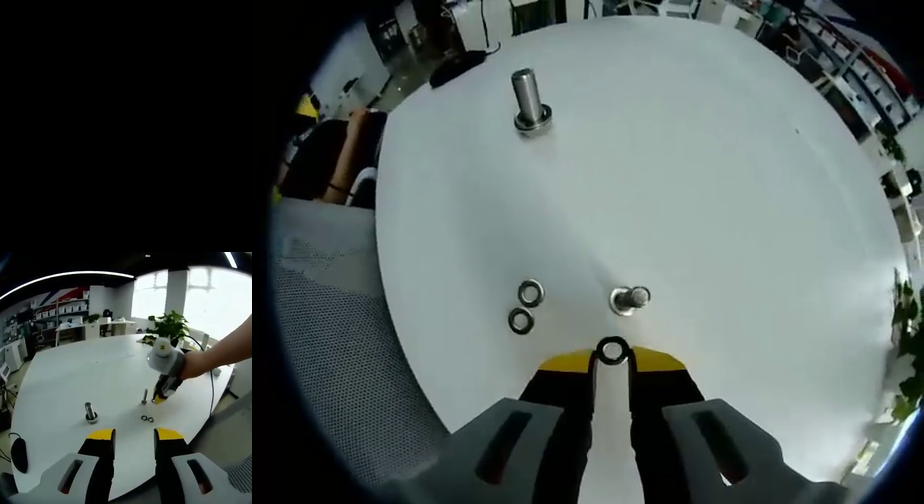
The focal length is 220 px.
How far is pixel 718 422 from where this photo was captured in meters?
0.044

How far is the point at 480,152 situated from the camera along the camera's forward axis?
17.2 cm

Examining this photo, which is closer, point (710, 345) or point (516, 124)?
point (710, 345)

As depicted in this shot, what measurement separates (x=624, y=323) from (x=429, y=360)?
0.535 feet

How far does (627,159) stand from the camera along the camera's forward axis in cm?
17.3

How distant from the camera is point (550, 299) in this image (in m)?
0.143

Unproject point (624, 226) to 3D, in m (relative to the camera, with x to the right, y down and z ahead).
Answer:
(0.014, -0.018, 0.158)

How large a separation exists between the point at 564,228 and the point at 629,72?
0.746 ft

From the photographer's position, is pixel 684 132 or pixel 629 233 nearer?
pixel 629 233

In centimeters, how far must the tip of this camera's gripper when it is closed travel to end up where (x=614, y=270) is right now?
4.8

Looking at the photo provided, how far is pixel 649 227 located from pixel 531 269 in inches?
3.48

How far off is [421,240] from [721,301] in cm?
25.5

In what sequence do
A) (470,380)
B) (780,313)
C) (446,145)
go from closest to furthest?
1. (470,380)
2. (780,313)
3. (446,145)

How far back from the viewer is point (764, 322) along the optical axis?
0.143 m

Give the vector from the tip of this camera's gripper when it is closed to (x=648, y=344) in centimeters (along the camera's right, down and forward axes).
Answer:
(1.8, 0.7, 1.0)

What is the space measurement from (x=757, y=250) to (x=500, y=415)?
0.203m

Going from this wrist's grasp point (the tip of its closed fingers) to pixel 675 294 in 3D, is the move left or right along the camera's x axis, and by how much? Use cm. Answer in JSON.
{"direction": "right", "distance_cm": 3.8}

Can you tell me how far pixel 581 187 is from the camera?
0.164 m

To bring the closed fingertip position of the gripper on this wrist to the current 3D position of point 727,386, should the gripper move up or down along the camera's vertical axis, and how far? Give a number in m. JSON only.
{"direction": "down", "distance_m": 0.050}

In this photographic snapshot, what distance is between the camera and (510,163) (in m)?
0.168

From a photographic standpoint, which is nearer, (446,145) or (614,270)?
(614,270)

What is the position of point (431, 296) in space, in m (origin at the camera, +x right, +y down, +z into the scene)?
(-0.141, 0.036, 0.137)

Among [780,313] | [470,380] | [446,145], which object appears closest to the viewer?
[470,380]

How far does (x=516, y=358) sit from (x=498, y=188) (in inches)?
5.18

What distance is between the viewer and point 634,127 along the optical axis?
0.602 ft

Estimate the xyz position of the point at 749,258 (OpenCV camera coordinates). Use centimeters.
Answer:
(12.0, 0.6, 15.6)

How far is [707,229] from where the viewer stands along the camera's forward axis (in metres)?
0.161
